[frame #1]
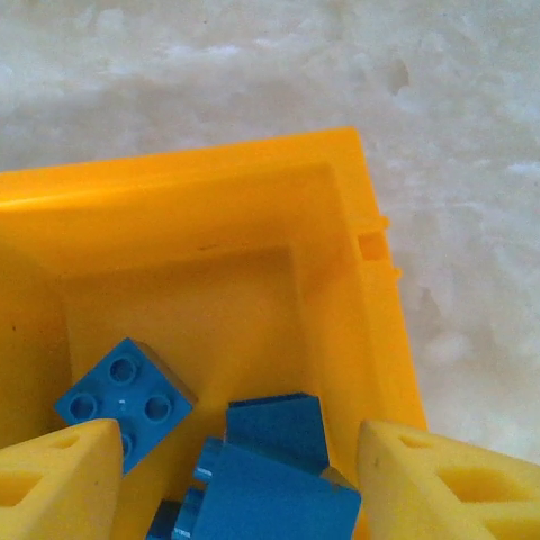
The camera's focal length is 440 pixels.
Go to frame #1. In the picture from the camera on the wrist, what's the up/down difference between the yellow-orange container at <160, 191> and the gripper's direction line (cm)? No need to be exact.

4 cm up

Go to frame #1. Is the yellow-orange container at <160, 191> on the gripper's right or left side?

Left

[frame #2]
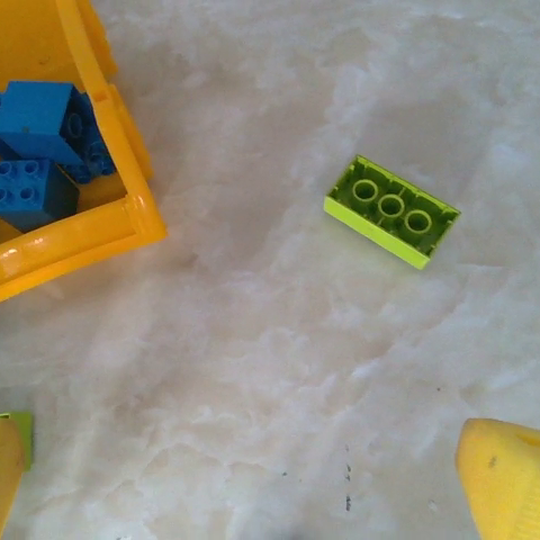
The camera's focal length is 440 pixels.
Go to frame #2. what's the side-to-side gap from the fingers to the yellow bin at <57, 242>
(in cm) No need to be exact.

10 cm to the left

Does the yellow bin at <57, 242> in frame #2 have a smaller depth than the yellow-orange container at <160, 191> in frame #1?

Nope

